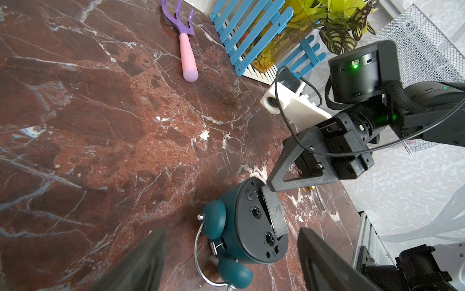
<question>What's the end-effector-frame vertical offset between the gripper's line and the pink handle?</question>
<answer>81 mm up</answer>
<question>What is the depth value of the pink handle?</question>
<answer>279 mm</answer>
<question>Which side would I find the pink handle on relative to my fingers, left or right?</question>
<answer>Left</answer>
